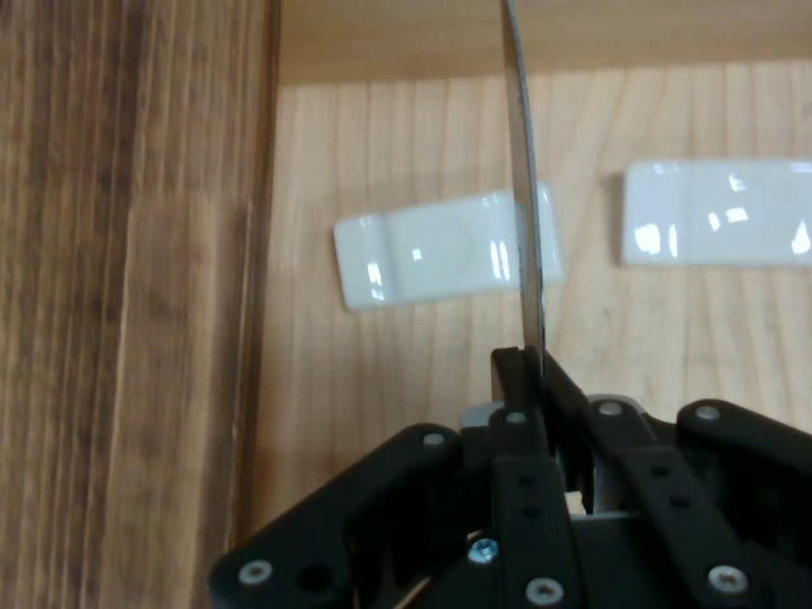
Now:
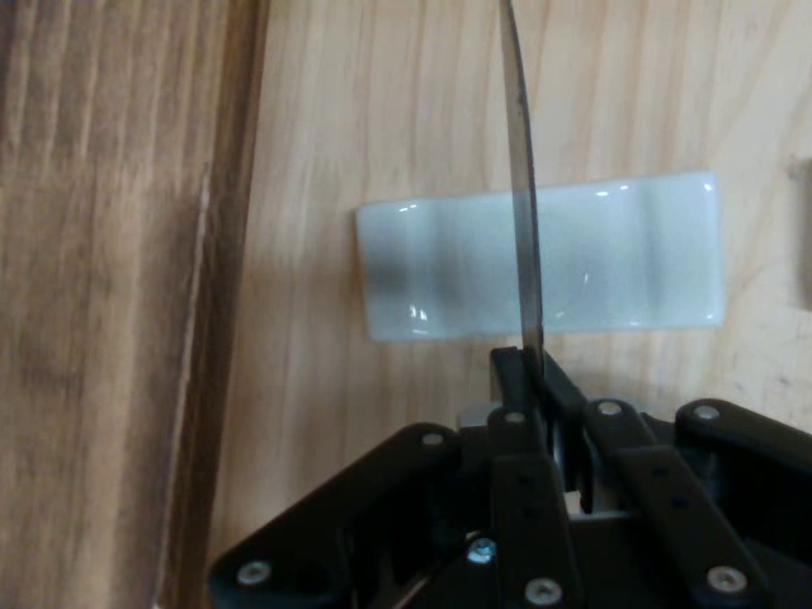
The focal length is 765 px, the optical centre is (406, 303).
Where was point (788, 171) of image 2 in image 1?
[601, 184]
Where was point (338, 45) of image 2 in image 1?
[315, 122]
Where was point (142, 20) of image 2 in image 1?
[210, 116]
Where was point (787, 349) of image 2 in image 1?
[608, 294]
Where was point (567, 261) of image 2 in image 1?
[468, 248]
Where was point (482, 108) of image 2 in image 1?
[411, 157]
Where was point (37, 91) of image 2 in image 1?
[152, 157]
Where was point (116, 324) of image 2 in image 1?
[204, 279]
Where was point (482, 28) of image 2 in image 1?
[408, 107]
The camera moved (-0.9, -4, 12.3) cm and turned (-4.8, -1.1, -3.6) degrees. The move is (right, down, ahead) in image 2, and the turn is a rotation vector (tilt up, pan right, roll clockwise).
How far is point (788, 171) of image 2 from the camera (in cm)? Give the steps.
In image 1: (601, 184)
Lens distortion: small
Without the rotation = (601, 184) rotated by (4.8, 1.1, 3.6) degrees = (629, 130)
Disparity in x = 629 - 788 = -159 px
Pixels from centre = 629 - 406 = 223 px
Depth = (focal length · move right - pixels from centre · move ahead) / disparity = (765 · (-0.9) - 223 · 12.3) / (-159) = (-688.5 - 2742.9) / (-159) = -3431.4 / (-159) = 21.6 cm
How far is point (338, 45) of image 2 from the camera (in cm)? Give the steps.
In image 1: (315, 122)
Lens distortion: small
Without the rotation = (315, 122) rotated by (4.8, 1.1, 3.6) degrees = (342, 48)
Disparity in x = 342 - 338 = 4 px, too small to triangulate
Depth by eye ≈ 25.6 cm
